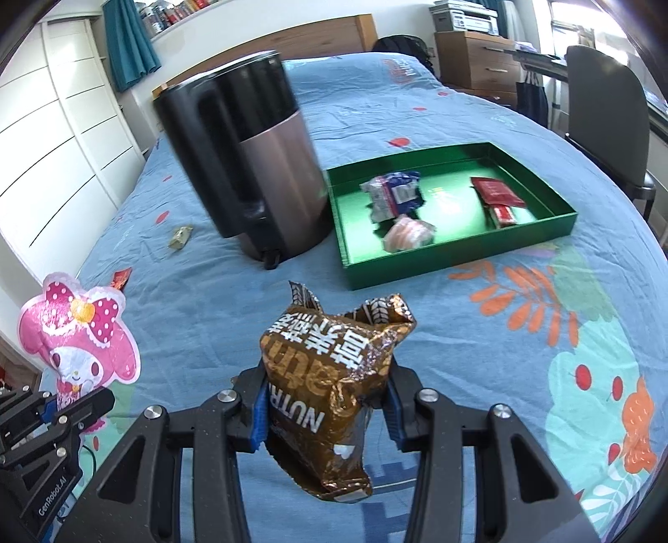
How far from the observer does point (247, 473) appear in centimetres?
15.7

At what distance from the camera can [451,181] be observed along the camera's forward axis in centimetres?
32.6

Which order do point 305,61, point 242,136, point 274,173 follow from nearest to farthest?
1. point 242,136
2. point 274,173
3. point 305,61

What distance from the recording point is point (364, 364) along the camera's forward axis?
81mm

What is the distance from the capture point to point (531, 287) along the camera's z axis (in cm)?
18.3

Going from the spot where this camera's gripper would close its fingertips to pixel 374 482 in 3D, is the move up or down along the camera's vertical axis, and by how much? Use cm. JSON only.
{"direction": "down", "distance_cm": 10.4}

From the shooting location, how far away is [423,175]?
1.157ft

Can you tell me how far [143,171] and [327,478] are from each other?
1505mm

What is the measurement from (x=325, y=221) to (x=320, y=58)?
3.755 feet

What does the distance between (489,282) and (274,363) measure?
0.677 feet

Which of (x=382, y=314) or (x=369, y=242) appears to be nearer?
(x=382, y=314)

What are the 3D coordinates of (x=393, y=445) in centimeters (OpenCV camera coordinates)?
(4.7, 11.6, 14.9)

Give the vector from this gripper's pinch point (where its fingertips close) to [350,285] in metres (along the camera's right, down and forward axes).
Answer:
(0.021, -0.031, 0.113)

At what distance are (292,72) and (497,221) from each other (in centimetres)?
112.6

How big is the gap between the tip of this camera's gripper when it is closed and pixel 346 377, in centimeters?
5.2

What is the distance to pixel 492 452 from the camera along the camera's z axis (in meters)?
0.05

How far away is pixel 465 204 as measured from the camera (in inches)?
11.33

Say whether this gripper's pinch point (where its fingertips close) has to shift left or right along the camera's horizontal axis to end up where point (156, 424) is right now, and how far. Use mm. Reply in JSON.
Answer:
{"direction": "left", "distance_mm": 54}

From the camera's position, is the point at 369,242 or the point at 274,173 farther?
the point at 369,242

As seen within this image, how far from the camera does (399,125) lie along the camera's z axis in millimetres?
523

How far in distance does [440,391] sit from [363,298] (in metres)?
0.11

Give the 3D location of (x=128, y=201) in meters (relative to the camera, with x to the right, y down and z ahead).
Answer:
(-0.829, -0.327, 0.806)

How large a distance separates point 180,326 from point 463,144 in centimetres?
49.9

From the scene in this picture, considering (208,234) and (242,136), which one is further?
(208,234)

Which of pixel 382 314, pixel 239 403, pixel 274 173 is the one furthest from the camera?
pixel 274 173

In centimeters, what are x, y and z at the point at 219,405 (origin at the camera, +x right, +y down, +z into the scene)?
(-3.5, 4.1, 7.1)

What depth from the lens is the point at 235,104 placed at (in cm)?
17.7
